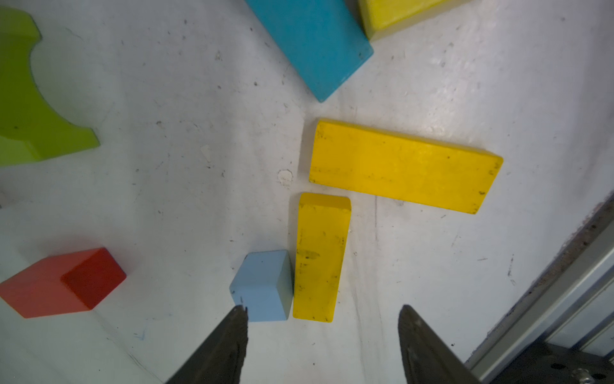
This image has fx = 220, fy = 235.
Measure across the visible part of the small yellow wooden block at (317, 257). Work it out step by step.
Actual size ≈ 2.8 cm
Edge pixels: (296, 255), (342, 260)
Apparent size = sqrt((342 - 296)^2 + (260 - 255)^2) = 46 px
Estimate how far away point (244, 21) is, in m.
0.095
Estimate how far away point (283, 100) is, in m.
0.108
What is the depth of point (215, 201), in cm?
13.5
